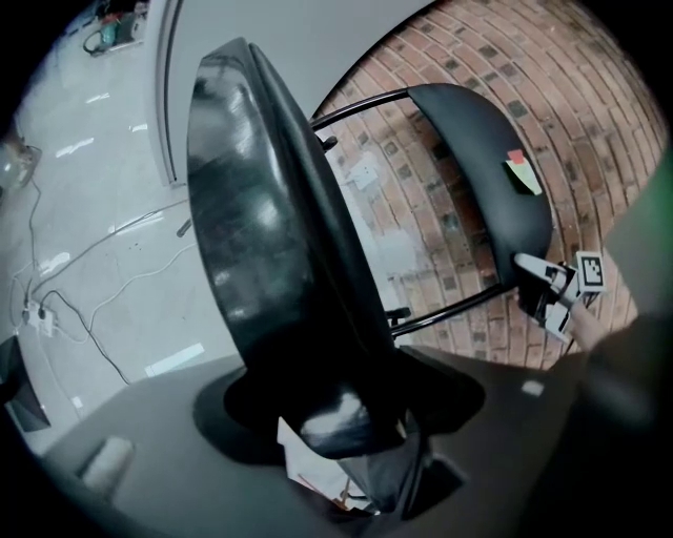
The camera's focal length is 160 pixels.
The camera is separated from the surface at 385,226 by 50.4 cm.
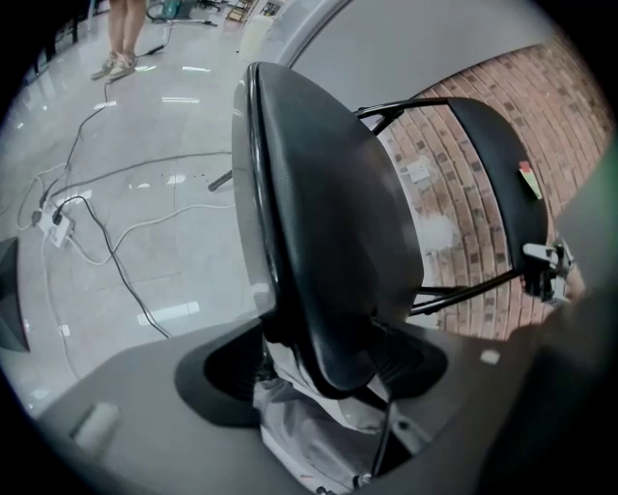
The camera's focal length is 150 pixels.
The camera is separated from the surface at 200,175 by 39.7 cm.
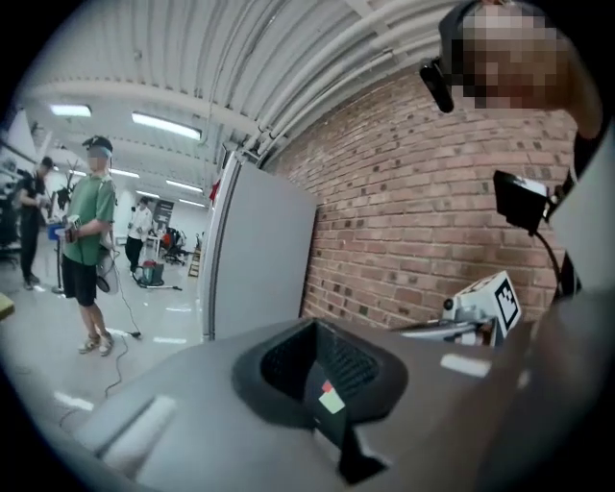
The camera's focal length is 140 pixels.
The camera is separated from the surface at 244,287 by 64.6 cm.
